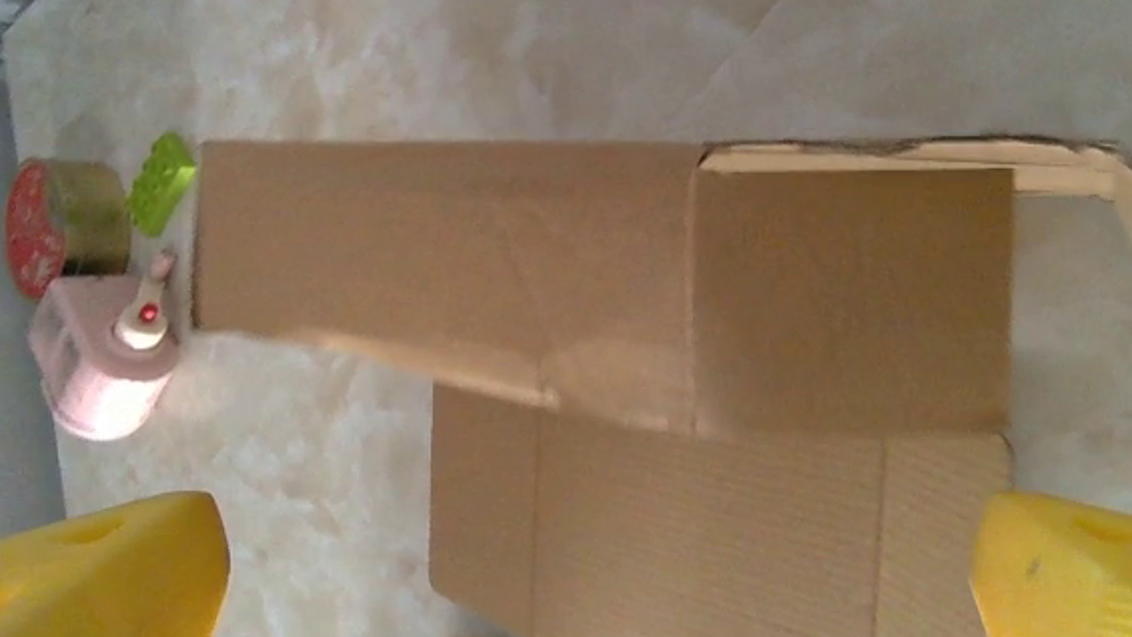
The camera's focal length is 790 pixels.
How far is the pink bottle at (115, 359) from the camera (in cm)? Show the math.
Real span: about 9.8 cm
Endpoints: (96, 277), (133, 431)
Apparent span = sqrt((133 - 96)^2 + (431 - 277)^2) = 158 px
Depth = focal length * real span / apparent span = 790 * 9.8 / 158 = 49.0 cm
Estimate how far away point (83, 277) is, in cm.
48.8
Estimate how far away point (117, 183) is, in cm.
53.3
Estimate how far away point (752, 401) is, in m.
0.131
